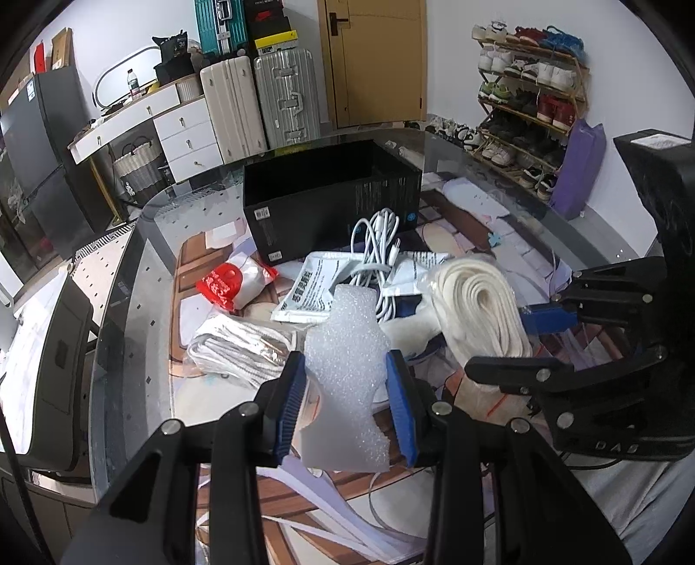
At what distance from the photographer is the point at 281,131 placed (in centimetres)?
137.7

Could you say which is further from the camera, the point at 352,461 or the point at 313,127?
the point at 313,127

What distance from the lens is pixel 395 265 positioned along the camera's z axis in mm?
231

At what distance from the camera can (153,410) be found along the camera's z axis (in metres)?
0.17

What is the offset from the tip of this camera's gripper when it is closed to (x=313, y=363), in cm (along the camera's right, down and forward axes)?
(-1.4, -0.2, -1.9)

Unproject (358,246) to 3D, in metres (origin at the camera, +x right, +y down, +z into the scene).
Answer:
(0.013, -0.044, 0.272)

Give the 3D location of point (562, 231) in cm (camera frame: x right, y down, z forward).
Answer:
(33.2, -8.8, 30.1)

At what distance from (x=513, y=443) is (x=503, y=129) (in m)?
1.75

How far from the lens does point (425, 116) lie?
2038 mm

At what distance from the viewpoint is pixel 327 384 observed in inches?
4.20

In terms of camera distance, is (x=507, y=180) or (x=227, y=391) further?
(x=507, y=180)

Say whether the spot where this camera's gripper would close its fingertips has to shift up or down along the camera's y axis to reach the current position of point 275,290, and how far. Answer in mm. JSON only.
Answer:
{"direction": "up", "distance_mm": 33}

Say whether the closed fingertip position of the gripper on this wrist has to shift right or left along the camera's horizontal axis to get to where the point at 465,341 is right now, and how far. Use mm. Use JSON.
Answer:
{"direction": "right", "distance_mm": 66}

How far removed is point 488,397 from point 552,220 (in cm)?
32.4

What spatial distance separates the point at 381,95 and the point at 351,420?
2.40 m

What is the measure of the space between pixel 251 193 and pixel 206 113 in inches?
56.80

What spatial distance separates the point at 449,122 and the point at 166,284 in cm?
218.8

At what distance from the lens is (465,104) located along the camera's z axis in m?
1.54

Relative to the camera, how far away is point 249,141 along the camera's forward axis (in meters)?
1.35

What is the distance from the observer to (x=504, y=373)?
11.1 cm

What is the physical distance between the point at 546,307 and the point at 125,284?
0.47 meters

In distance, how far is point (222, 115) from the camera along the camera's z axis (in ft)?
3.83

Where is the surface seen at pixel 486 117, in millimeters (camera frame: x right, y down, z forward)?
(932, -1131, 1318)

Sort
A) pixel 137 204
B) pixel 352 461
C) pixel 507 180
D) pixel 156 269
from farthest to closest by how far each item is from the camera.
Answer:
1. pixel 137 204
2. pixel 507 180
3. pixel 156 269
4. pixel 352 461

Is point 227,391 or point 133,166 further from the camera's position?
point 133,166

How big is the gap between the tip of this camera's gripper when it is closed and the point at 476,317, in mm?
74

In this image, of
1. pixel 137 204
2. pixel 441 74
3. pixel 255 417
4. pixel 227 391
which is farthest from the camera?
pixel 441 74
